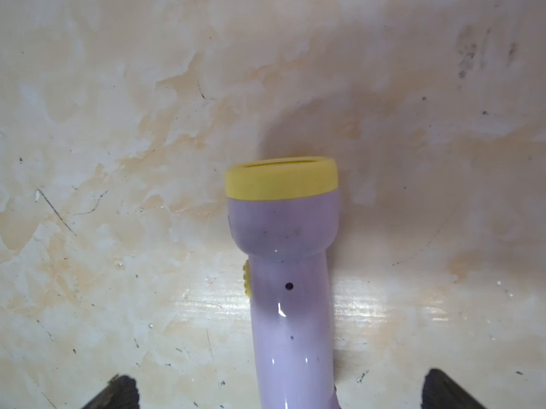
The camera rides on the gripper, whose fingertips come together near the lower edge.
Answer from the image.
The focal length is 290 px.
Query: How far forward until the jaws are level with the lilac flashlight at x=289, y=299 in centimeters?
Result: Around 2.9 centimetres
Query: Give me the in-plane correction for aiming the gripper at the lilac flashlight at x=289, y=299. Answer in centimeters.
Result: Right 0.3 centimetres, then up 1.1 centimetres
